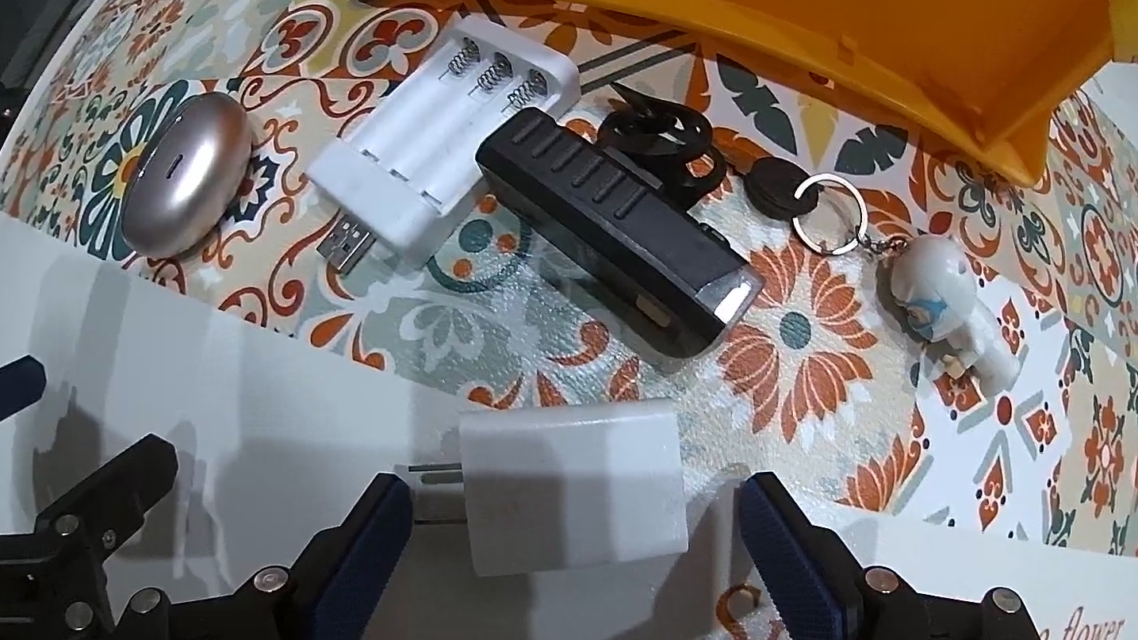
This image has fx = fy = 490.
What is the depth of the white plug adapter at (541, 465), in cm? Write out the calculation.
Real size ≈ 3.5 cm
Edges: (538, 408), (549, 571)
Apparent size = √((549 − 538)² + (571 − 408)²) = 163 px
Distance = focal length × real size / apparent size = 490 × 3.5 / 163 = 10.5 cm
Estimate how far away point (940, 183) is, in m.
0.14
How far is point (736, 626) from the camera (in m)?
0.11
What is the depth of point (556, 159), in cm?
10.4
